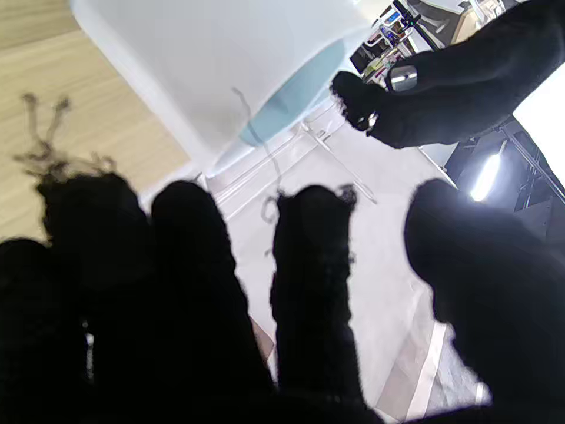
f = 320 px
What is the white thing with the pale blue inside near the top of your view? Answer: It looks like an open plastic container, such as a cup or bin.
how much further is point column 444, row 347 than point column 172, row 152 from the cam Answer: ~32.7 centimetres.
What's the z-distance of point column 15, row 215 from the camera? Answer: ~28.0 centimetres.
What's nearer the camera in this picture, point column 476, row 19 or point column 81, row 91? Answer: Point column 81, row 91.
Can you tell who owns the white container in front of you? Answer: No, I can't tell from the photo.
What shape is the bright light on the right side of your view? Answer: Long and narrow, like a bar.
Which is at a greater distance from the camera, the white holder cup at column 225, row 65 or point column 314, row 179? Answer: Point column 314, row 179.
